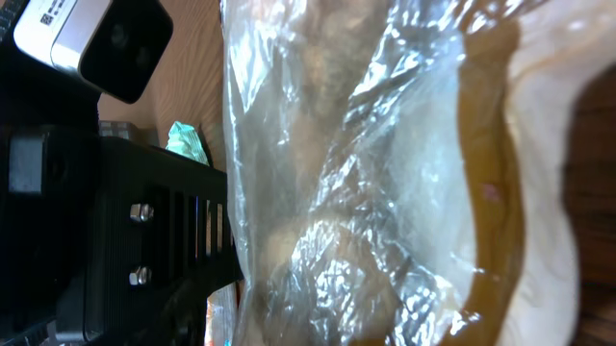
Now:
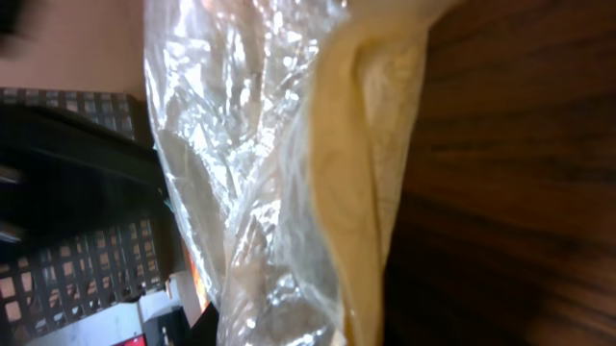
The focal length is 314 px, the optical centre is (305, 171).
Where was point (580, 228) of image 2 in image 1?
on the gripper
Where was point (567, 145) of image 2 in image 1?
out of view
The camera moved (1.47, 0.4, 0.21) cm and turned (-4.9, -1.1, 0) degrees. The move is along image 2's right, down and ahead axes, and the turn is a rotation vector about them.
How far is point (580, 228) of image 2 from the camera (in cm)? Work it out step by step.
Match in image 1: it moves with the camera, so can't triangulate
Depth by eye ≈ 4.9 cm
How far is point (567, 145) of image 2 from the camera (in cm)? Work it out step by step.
Match in image 1: out of view, so can't triangulate
Depth by eye ≈ 4.9 cm
